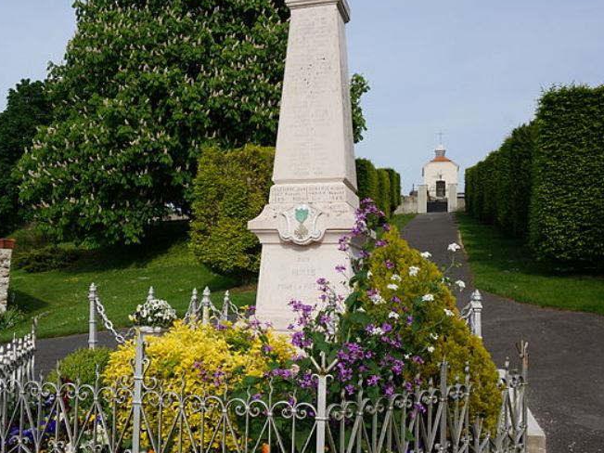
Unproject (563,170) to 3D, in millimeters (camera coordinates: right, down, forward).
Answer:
(6391, -1369, 14213)

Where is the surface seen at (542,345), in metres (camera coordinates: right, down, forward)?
(3.93, 1.97, 9.41)

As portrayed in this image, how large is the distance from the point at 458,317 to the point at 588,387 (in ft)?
13.0

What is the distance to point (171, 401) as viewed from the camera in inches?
150

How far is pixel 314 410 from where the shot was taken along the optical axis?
135 inches

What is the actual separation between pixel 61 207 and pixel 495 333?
1486 centimetres

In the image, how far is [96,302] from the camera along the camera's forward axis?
7.09m

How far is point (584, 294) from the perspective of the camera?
12.7 m

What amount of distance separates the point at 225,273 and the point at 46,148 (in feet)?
27.1

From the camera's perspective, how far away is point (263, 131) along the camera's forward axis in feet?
60.1

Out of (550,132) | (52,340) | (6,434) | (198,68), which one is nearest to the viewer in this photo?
(6,434)

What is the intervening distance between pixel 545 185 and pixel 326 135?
9.60m

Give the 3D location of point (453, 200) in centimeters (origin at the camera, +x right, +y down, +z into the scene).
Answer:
(1304, -227, 4949)

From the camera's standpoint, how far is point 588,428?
19.4ft

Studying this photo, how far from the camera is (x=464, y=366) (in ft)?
14.1

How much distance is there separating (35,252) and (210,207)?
43.6 feet

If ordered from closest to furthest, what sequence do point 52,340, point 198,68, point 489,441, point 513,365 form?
point 489,441
point 513,365
point 52,340
point 198,68

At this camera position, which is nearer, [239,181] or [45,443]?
[45,443]

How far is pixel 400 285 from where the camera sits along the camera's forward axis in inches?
173

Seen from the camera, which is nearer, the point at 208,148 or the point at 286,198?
the point at 286,198

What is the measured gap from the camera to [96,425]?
3616mm

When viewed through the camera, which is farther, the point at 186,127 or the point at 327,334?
the point at 186,127

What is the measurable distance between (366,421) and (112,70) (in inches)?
695
